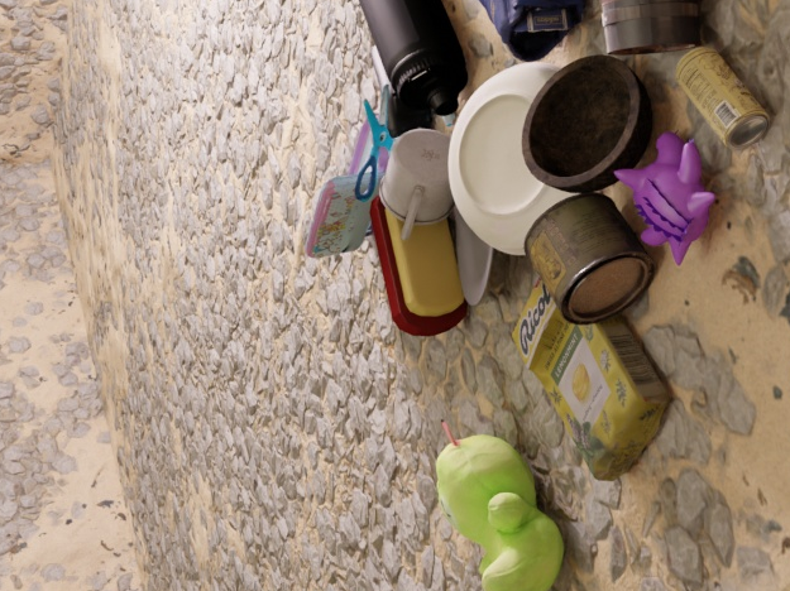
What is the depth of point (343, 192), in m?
1.352
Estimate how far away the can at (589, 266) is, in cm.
98.7
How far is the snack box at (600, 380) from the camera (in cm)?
103.9
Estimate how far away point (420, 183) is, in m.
1.202
